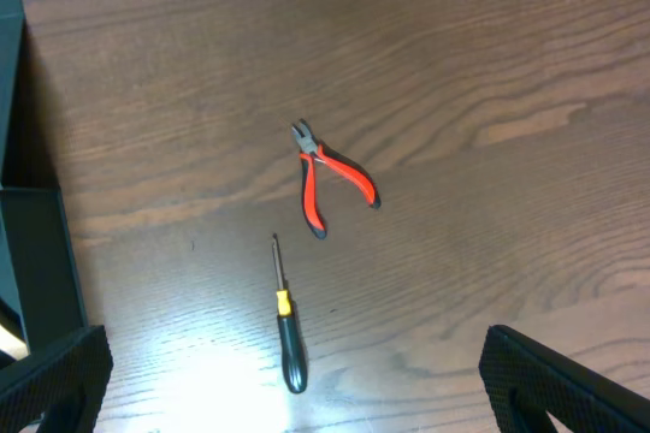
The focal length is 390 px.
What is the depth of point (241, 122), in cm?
37.1
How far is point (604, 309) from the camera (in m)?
0.40
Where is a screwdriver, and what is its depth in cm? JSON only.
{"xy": [294, 360], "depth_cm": 36.9}
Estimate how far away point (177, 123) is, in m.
0.37
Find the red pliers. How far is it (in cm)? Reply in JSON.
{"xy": [315, 152], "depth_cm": 36.5}
